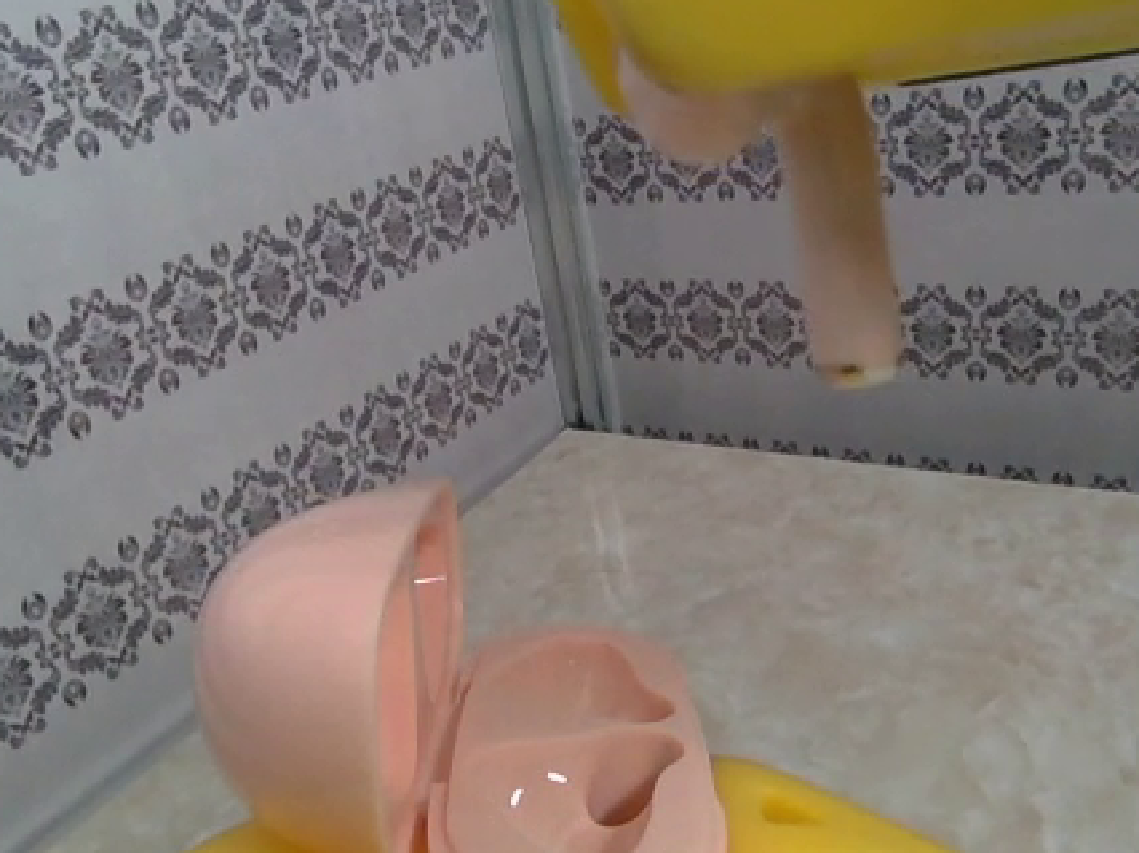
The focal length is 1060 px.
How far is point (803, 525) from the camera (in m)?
0.675
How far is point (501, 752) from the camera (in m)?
0.077
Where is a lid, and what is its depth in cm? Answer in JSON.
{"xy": [327, 653], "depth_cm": 6.4}
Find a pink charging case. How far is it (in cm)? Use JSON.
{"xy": [554, 768], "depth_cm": 7.7}
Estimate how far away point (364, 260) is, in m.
0.715
